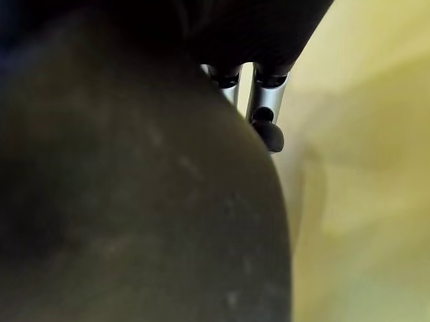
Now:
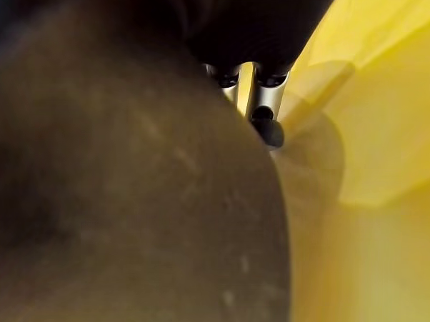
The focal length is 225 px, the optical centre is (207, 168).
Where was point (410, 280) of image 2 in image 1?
out of view
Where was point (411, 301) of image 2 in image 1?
out of view
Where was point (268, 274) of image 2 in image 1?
on the gripper
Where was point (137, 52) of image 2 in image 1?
moved
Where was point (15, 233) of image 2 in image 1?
on the gripper
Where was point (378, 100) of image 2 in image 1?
out of view
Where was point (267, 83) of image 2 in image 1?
on the gripper
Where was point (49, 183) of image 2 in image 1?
on the gripper
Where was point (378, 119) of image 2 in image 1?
out of view
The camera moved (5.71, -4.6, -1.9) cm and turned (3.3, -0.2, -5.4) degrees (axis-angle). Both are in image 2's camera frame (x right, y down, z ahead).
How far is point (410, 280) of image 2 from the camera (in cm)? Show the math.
In image 1: out of view, so can't triangulate
Estimated depth ~ 12.0 cm
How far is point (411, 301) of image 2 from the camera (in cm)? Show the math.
In image 1: out of view, so can't triangulate
Estimated depth ~ 11.5 cm
